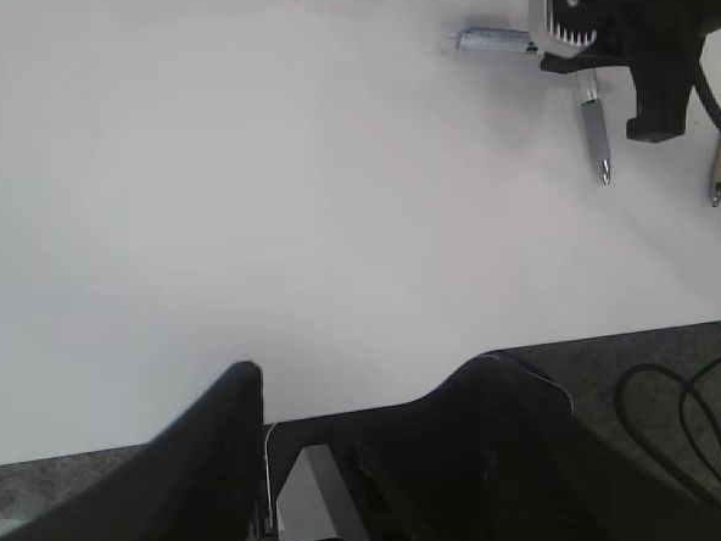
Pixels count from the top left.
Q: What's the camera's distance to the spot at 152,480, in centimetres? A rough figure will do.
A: approximately 8 cm
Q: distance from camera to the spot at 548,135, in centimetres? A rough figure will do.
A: approximately 39 cm
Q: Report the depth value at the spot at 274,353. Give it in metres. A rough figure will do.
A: approximately 0.35 m
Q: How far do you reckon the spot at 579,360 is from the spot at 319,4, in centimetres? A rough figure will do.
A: approximately 104 cm
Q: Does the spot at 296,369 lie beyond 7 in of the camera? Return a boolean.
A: true
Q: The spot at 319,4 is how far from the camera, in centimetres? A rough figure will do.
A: approximately 36 cm
